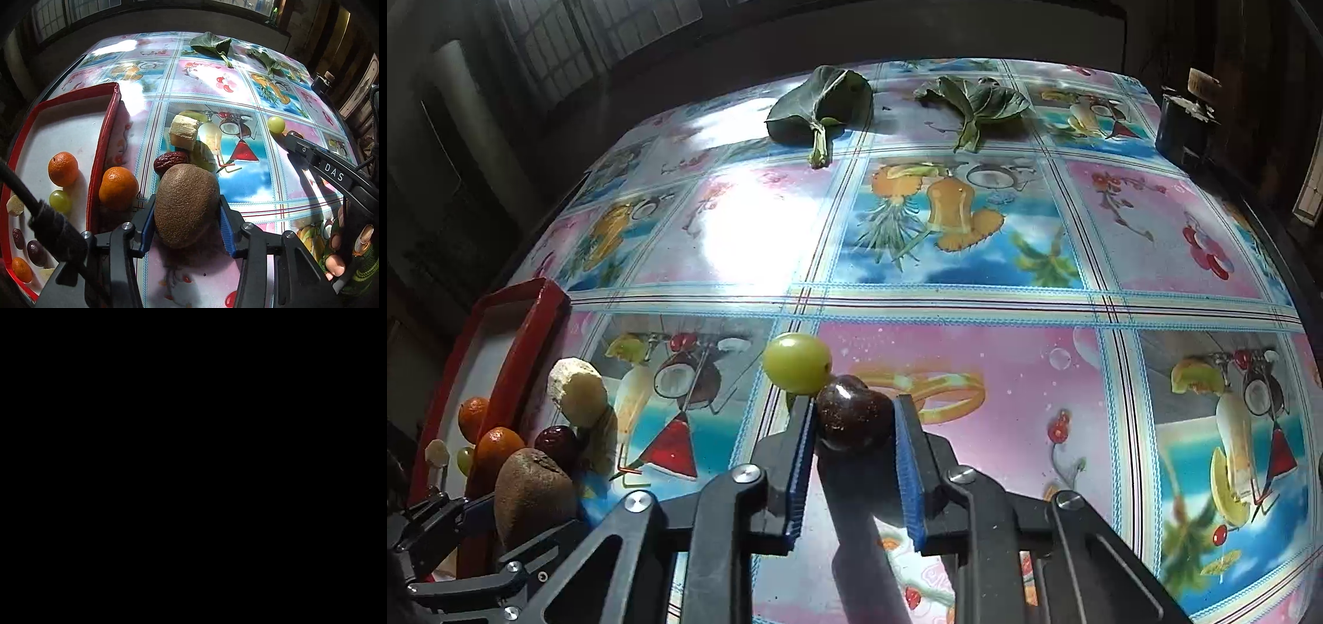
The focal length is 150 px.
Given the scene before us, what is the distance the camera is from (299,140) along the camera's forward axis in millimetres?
130

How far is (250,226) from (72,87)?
36.0 cm

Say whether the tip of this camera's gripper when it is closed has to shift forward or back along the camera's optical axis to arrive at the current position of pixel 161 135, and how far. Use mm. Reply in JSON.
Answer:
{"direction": "forward", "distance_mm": 25}

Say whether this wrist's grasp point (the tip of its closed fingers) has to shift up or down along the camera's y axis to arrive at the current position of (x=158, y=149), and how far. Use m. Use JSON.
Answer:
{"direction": "up", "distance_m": 0.045}

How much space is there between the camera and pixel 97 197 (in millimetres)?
101

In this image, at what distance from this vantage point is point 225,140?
0.158 metres

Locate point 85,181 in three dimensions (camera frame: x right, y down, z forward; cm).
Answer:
(-10.5, 2.1, 12.2)

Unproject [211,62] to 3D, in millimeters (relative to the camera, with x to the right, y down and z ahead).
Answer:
(49, -205, 252)

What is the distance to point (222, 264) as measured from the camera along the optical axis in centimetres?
10.0

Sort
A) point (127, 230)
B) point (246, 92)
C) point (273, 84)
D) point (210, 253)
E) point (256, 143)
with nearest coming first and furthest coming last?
point (127, 230) < point (210, 253) < point (256, 143) < point (246, 92) < point (273, 84)

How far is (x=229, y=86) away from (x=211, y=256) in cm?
23.1

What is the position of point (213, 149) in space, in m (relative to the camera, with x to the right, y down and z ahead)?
(0.027, -0.011, 0.151)

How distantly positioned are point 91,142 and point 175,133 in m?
0.103

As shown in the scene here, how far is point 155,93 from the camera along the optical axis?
0.188 metres

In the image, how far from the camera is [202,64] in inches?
9.48

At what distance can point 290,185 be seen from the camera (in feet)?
0.451

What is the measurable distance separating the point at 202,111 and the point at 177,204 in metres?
0.127

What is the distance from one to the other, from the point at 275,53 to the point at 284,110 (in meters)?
0.328

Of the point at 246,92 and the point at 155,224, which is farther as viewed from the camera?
the point at 246,92

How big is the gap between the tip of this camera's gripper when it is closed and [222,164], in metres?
0.047

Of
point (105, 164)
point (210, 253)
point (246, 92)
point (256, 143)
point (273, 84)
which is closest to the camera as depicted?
point (210, 253)

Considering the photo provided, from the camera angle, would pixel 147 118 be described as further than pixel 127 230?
Yes

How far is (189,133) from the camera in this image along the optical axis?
12.7cm

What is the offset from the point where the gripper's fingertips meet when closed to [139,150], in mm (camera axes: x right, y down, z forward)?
(-50, -45, 15)

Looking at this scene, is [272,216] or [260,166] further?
[260,166]

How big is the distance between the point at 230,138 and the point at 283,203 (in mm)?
93

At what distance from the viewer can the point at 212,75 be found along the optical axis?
22.2 centimetres
